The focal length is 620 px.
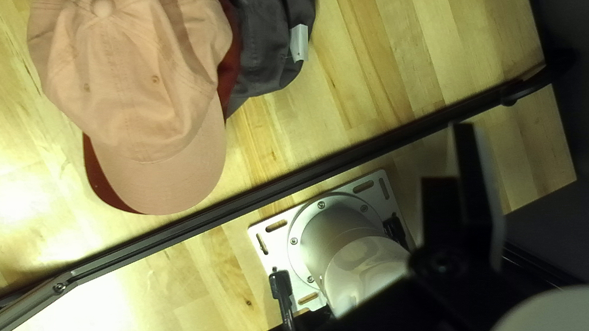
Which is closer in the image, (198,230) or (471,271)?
(471,271)

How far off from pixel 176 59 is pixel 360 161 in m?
0.274

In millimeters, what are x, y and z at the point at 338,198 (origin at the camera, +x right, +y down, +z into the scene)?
(51, 37, 704)

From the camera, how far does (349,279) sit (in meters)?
0.532

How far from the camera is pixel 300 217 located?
737mm

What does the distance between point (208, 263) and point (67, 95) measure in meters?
0.264

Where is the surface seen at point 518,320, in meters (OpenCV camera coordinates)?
(0.027, 0.019, 0.072)

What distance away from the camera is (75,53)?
0.566m

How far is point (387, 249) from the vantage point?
0.504 m

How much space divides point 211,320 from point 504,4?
0.532 m

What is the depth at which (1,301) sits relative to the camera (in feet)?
2.291

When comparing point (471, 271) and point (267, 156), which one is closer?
point (471, 271)

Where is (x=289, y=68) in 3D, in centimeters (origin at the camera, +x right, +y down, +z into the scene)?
(-0.4, -10.5, 67.8)

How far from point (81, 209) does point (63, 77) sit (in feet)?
0.607

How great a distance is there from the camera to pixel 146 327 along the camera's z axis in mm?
742

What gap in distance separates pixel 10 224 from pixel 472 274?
0.680 m

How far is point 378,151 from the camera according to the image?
2.439ft

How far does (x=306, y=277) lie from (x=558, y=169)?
370 millimetres

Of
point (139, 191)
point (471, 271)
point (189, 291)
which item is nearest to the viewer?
point (471, 271)

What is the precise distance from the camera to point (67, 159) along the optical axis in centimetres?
69.4

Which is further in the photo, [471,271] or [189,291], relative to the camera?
[189,291]

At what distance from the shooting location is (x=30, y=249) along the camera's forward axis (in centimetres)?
70.2

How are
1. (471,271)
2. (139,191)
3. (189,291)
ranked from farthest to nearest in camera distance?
(189,291), (139,191), (471,271)
